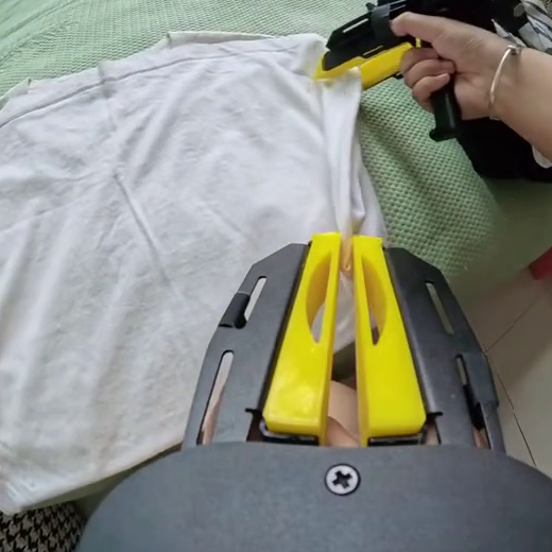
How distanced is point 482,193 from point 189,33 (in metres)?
0.45

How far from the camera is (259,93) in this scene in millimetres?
310

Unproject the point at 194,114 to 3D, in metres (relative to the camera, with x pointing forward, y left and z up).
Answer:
(0.291, 0.094, 0.168)

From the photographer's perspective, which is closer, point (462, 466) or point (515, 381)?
point (462, 466)

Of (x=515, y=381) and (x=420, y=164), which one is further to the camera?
(x=515, y=381)

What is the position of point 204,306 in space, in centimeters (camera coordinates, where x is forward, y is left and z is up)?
(24.7, 5.9, -2.5)

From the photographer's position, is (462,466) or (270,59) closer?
(462,466)

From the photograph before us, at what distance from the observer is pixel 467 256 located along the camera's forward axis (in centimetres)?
30.0

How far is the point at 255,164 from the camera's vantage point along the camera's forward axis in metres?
0.29

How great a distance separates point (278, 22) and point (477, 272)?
45.9 centimetres

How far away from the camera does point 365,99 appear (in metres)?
0.33

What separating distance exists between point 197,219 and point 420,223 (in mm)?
227

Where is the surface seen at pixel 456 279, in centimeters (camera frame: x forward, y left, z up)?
(29.7, -20.3, -0.7)

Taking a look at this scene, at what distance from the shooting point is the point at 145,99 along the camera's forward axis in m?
0.29

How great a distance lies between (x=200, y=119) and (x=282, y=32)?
21.3cm

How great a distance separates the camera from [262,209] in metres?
0.27

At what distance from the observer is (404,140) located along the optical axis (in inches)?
12.79

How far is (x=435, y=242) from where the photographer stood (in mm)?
293

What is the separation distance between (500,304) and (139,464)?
114.1 centimetres

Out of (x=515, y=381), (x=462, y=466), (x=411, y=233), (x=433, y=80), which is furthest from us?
(x=515, y=381)

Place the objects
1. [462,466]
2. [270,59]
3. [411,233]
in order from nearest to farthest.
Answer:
[462,466] → [411,233] → [270,59]

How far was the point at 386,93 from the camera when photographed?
0.34 m

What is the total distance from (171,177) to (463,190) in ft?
1.09
